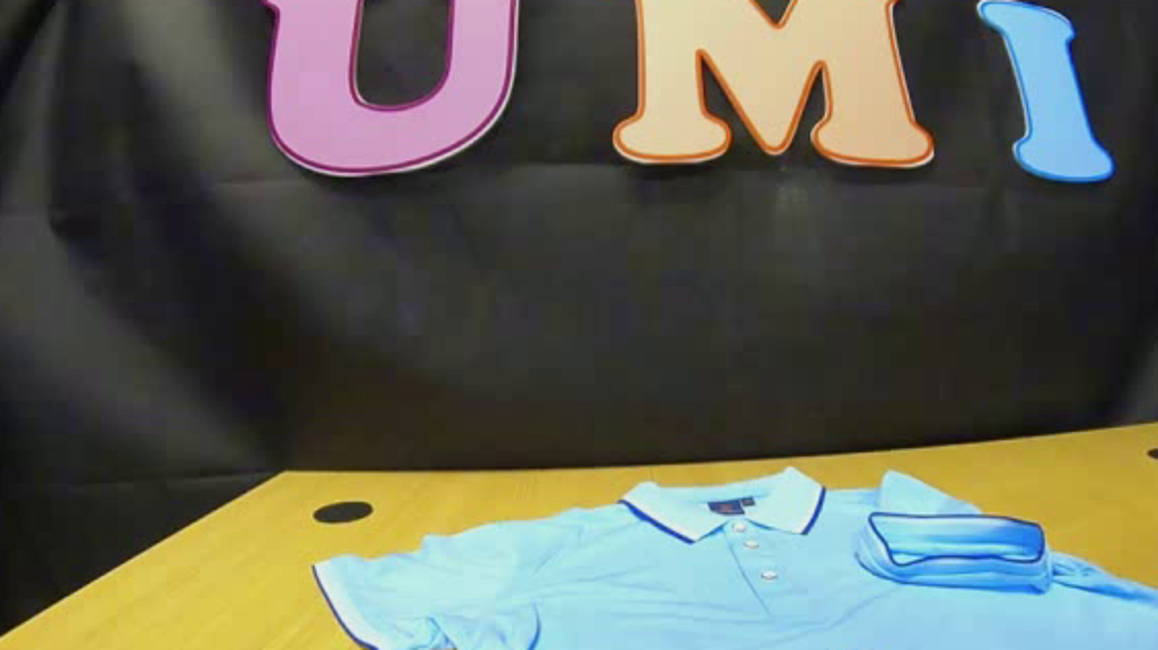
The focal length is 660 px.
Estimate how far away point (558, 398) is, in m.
0.633
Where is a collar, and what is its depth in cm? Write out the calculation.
Location: (784, 494)
Endpoints: (637, 512), (824, 498)
Size in pixels = sqrt((824 - 637)**2 + (512 - 498)**2) = 188 px
Actual size ~ 14.0 cm
Depth = focal length * actual size / size in pixels = 660 * 14.0 / 188 = 49.1 cm
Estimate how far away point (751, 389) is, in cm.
64.4
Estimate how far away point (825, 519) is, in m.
0.440
